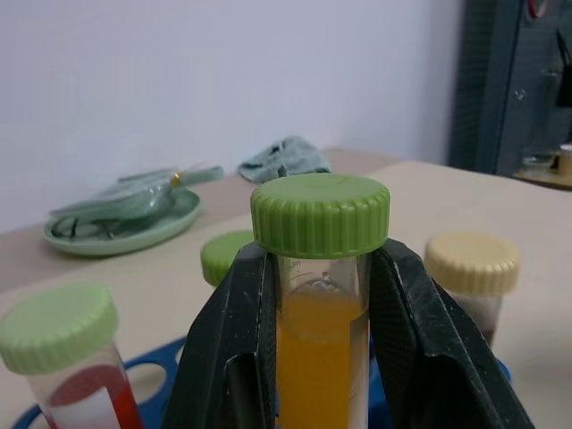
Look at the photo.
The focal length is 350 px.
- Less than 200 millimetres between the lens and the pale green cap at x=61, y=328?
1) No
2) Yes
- 2
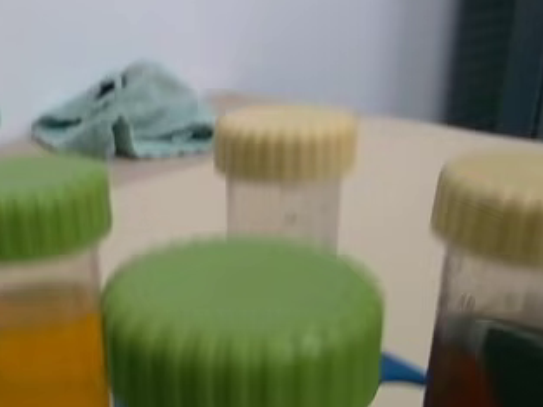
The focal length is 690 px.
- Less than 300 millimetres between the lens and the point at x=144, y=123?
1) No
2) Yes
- 1
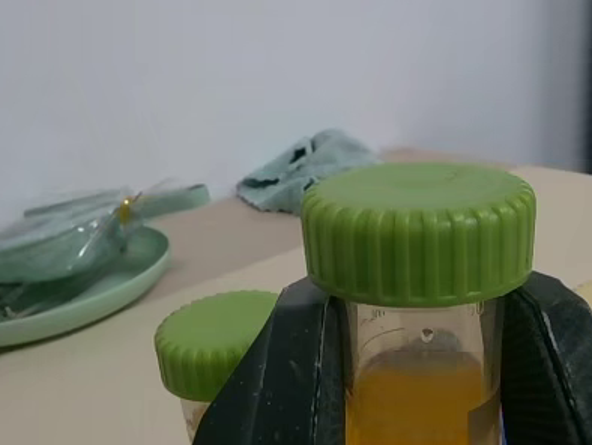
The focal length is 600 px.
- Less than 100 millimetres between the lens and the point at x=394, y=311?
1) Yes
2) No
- 1
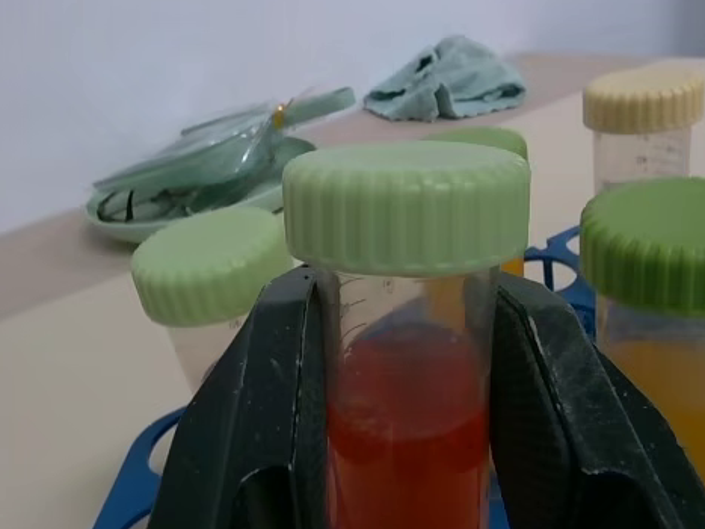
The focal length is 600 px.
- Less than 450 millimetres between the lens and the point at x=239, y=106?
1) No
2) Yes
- 1
